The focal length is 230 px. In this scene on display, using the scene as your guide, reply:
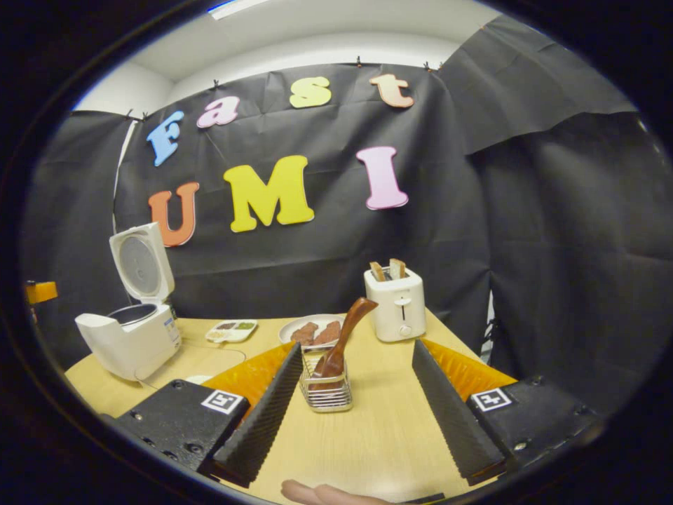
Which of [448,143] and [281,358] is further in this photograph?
[448,143]

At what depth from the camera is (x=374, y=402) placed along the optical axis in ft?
0.956

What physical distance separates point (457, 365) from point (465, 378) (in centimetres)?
1.4

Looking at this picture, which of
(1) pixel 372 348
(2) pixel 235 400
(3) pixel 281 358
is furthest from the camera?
(1) pixel 372 348

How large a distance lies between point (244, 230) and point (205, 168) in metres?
0.406

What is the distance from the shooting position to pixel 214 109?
0.807 metres

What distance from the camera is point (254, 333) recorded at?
0.638m

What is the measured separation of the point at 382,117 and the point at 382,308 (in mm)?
911

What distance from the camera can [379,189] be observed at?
850mm

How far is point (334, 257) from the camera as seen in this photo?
0.884 metres

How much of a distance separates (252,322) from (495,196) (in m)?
1.091

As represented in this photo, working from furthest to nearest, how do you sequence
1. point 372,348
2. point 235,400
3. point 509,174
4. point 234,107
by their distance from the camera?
point 234,107 > point 509,174 > point 372,348 > point 235,400

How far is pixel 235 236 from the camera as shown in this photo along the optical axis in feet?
2.869

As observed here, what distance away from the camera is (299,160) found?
0.851 meters

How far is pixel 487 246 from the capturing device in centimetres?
83.0

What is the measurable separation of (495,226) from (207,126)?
145.0 centimetres

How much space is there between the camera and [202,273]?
0.873m

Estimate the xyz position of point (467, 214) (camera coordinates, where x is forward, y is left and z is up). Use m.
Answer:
(0.830, -0.560, 0.187)

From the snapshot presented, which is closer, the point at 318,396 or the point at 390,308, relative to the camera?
the point at 318,396

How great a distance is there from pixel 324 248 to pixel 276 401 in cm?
80.5

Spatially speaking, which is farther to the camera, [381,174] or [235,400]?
[381,174]

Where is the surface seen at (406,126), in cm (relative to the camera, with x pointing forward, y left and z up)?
(81.9, -29.9, 64.3)

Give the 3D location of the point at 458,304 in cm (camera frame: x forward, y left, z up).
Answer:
(88.4, -55.3, -26.9)
